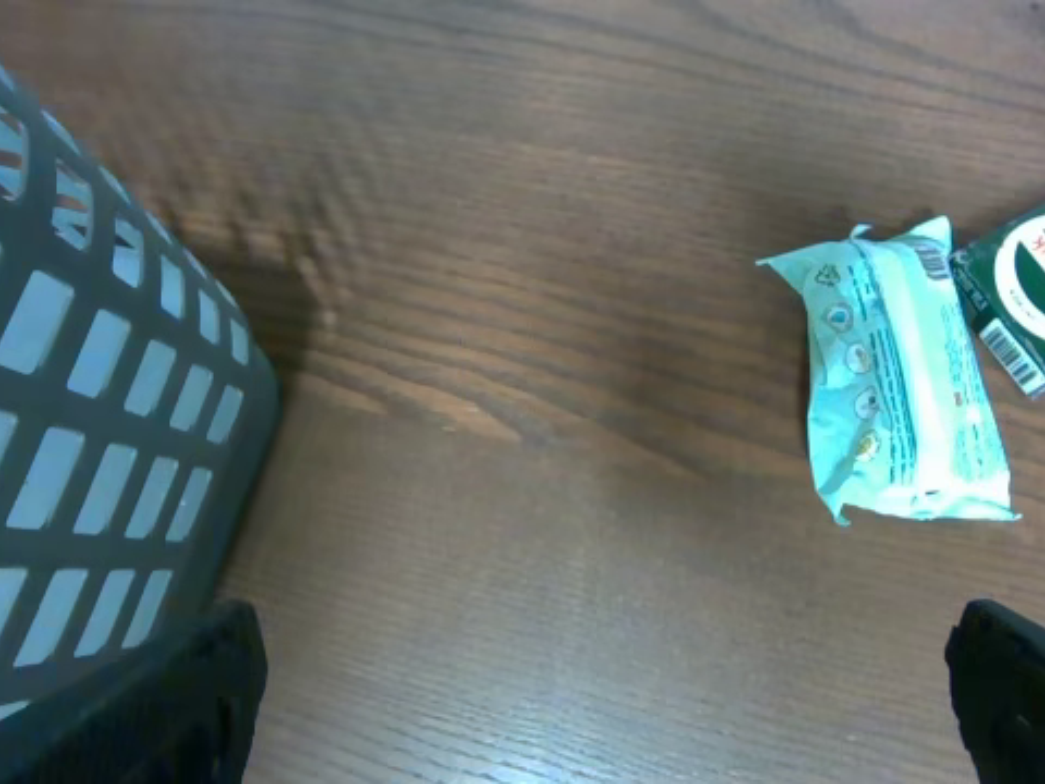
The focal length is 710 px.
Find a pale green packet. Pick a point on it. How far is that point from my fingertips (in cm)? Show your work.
Where the fingertips would meet: pixel (595, 644), depth ≈ 9.5 cm
Pale green packet: pixel (908, 460), depth ≈ 24.8 cm
Ahead = object depth - fingertip depth = 24.8 - 9.5 = 15.3 cm
Right of the fingertips ≈ 10.8 cm
Down from the fingertips ≈ -1.0 cm
Total distance = sqrt(ahead^2 + right^2 + down^2) = sqrt(15.3^2 + 10.8^2 + (-1.0)^2) = 18.8 cm
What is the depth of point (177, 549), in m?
0.247
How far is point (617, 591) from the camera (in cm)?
27.9
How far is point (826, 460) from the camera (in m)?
0.261
